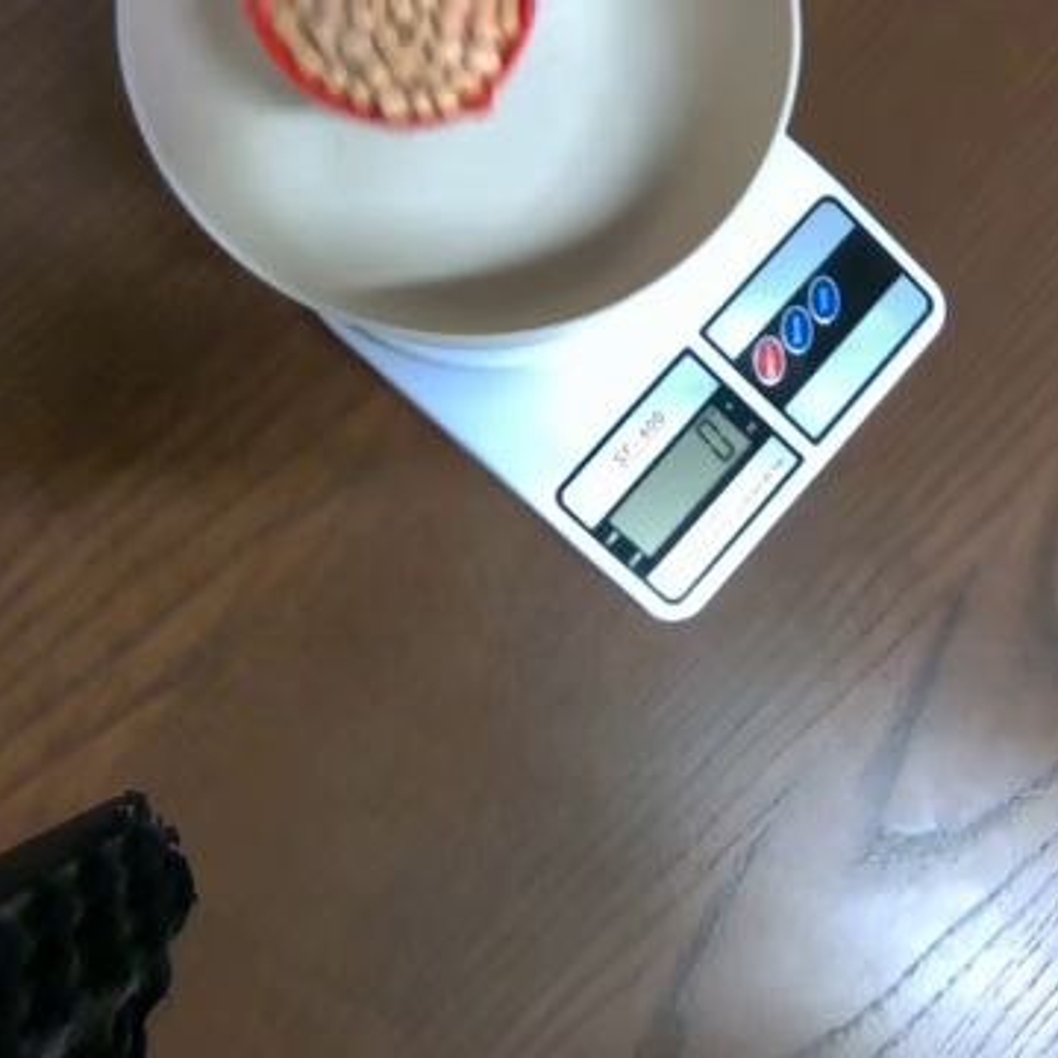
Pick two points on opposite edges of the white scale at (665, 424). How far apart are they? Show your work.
Real size ≈ 15.1 cm
Edge pixels: (503, 479), (799, 148)
Apparent size = √((799 − 503)² + (479 − 148)²) = 444 px
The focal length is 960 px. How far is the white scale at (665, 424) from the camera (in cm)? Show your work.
Depth = focal length × real size ÷ apparent size = 960 × 15.1 ÷ 444 = 32.6 cm
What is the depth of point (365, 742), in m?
0.32
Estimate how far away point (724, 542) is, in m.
0.32
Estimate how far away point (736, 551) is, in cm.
31.9
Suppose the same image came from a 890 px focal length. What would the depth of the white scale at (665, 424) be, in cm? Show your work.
Depth = focal length × real size ÷ apparent size = 890 × 15.1 ÷ 444 = 30.3 cm
